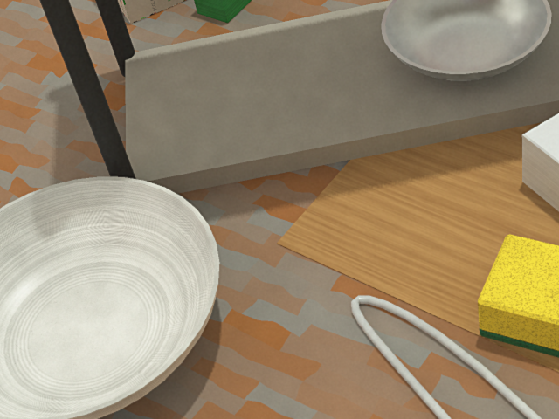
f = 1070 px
| true distance the bowl seen at (69, 301) to the spot at pixel (14, 138) | 19.0 cm |
| true distance the spot at pixel (175, 246) to the spot at pixel (389, 96) | 19.5 cm |
| true distance the spot at pixel (146, 333) to the spot at pixel (59, 264) | 9.0 cm |
| true distance the spot at pixel (475, 63) to the spot at pixel (113, 360) | 33.6 cm |
| depth at the bowl seen at (69, 301) | 71.5 cm |
| larger camera distance the spot at pixel (113, 360) or the spot at pixel (14, 138) | the spot at pixel (14, 138) |
